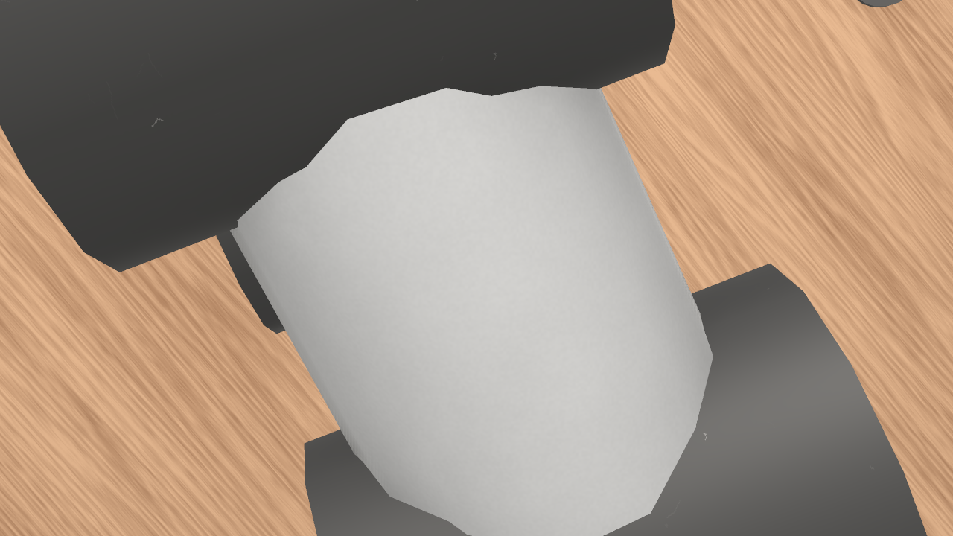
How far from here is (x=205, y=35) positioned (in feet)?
0.707

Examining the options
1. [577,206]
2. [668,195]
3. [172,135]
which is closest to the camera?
[172,135]

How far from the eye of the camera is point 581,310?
0.822ft

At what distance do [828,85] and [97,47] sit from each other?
42.3 centimetres

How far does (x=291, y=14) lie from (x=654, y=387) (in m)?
0.092

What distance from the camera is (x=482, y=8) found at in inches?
8.75

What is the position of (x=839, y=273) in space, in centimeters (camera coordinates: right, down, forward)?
(14.2, 0.2, 59.4)

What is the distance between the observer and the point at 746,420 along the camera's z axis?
0.265 meters

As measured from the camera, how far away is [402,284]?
24.3 centimetres

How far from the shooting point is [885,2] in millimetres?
585

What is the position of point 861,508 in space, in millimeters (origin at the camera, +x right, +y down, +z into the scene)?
(66, 41, 259)

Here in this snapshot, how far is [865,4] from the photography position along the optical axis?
0.588 metres

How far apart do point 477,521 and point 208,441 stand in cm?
34.3

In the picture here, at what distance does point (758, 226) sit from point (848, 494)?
340 mm

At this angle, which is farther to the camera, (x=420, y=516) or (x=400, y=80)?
(x=420, y=516)

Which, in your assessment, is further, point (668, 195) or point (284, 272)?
point (668, 195)

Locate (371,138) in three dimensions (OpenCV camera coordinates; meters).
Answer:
(-0.016, -0.020, 0.233)

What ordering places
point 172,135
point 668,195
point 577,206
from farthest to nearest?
point 668,195 → point 577,206 → point 172,135

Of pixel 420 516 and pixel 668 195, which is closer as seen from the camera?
pixel 420 516

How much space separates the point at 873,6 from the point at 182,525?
335 mm

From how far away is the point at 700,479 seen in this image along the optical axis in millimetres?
263

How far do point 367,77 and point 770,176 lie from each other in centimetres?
38.7

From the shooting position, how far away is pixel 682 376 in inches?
10.44
